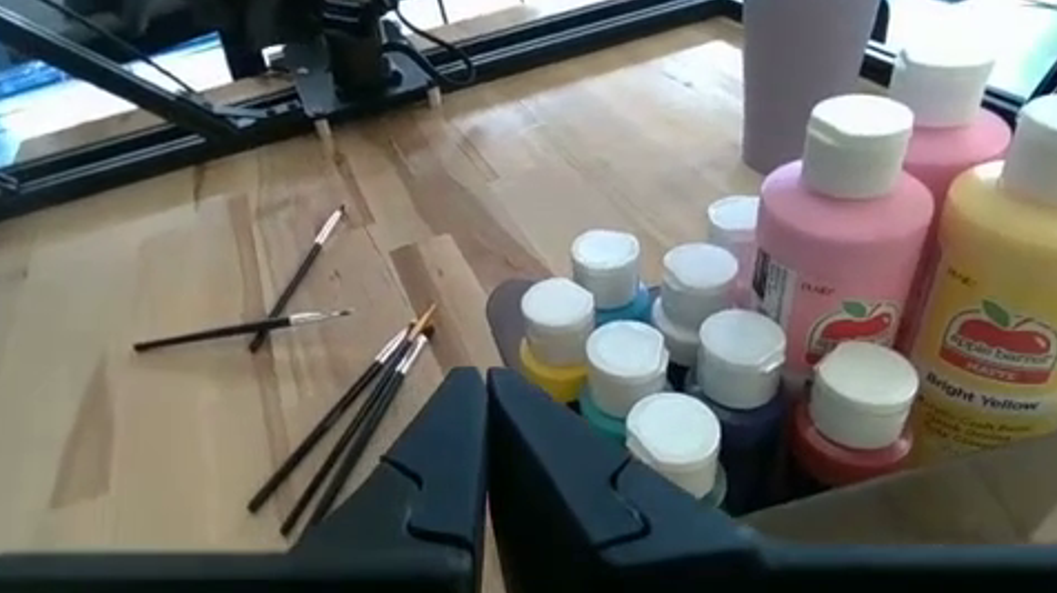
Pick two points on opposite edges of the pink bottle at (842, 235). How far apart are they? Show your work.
Actual size ≈ 8.3 cm
Edge pixels: (829, 349), (860, 95)
Size in pixels = √((860 - 829)² + (349 - 95)²) = 256 px
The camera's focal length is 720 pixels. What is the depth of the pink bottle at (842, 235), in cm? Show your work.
Depth = focal length · actual size / size in pixels = 720 · 8.3 / 256 = 23.3 cm
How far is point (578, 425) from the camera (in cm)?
8.2
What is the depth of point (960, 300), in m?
0.23
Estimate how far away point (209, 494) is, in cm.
35.6
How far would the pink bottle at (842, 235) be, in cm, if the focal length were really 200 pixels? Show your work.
Depth = focal length · actual size / size in pixels = 200 · 8.3 / 256 = 6.5 cm
